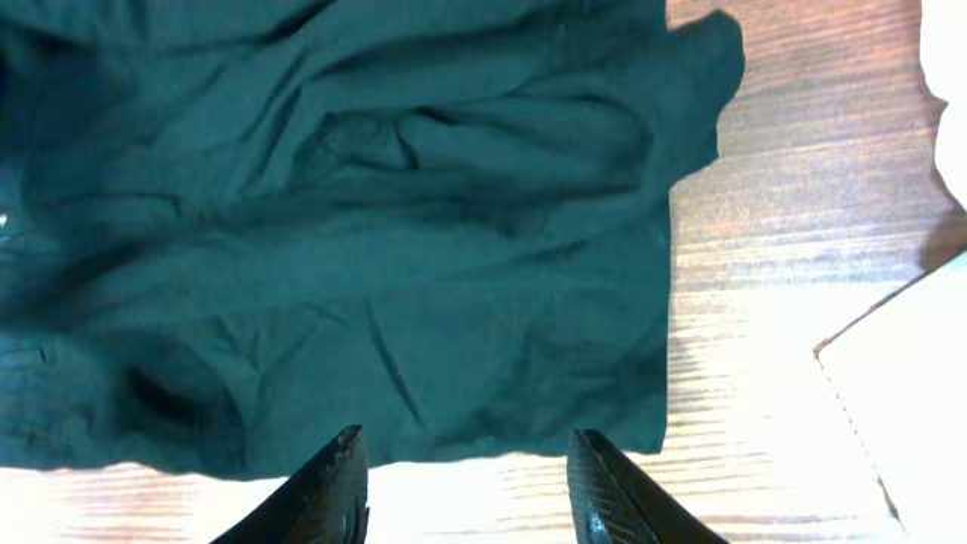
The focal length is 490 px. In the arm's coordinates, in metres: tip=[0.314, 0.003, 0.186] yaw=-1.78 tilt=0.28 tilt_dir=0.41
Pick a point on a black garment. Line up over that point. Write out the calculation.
Black garment: at (337, 188)
Where the gripper would land: (536, 265)
Error right in the picture ≈ -0.121 m
Error up in the picture ≈ 0.043 m
Picture right, in the arm's axes = (cos(yaw), sin(yaw)) = (cos(-1.78), sin(-1.78)) = (-0.208, -0.978)
Picture up, in the arm's axes = (-sin(yaw), cos(yaw)) = (0.978, -0.208)
Move = error right × picture right + error up × picture up = -0.121 × (-0.208, -0.978) + 0.043 × (0.978, -0.208) = (0.067, 0.109) m
New position = tip + move = (0.314, 0.003) + (0.067, 0.109) = (0.381, 0.112) m
Distance to move = √(0.067² + 0.109²) = 0.128 m
Lined up before the move (within 0.02 m)? 0.128 ≥ 0.02, so no
